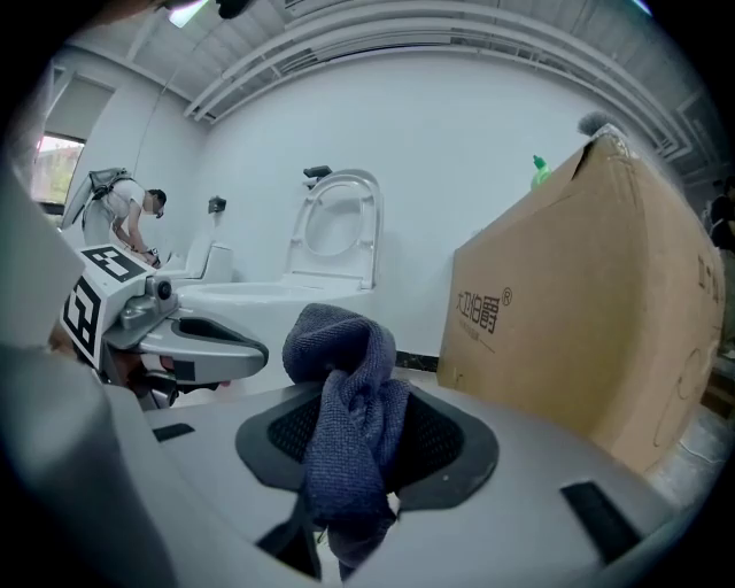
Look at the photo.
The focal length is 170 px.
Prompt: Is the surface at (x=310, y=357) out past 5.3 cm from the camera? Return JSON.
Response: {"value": true}

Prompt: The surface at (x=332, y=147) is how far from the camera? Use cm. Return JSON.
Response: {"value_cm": 89.0}

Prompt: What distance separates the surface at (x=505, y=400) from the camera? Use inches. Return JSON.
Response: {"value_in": 8.1}

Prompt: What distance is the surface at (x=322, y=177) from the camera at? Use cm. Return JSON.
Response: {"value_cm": 85.7}

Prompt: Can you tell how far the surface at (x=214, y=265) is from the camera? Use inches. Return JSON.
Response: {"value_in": 34.1}

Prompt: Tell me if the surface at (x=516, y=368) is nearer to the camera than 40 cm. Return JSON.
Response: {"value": true}

